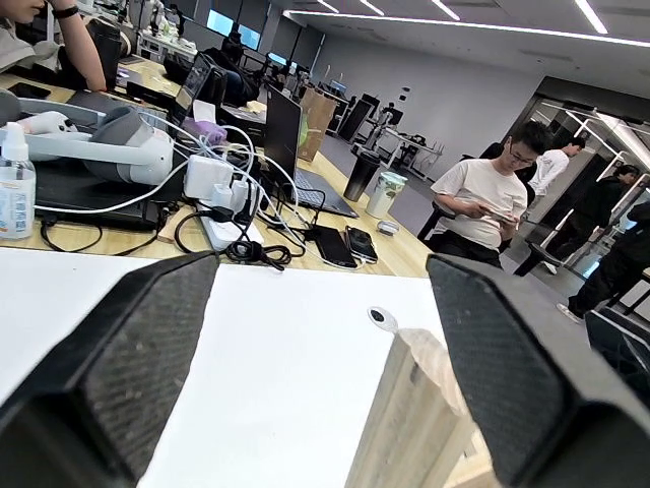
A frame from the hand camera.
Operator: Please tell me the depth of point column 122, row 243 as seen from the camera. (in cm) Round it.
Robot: About 45cm.
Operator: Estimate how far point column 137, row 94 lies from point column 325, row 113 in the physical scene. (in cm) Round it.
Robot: About 69cm.
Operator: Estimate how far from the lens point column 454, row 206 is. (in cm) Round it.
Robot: About 164cm.
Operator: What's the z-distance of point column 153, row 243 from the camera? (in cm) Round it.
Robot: About 48cm.
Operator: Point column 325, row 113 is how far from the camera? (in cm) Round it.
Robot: About 128cm.
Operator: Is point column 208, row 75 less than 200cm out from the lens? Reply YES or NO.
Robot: YES.
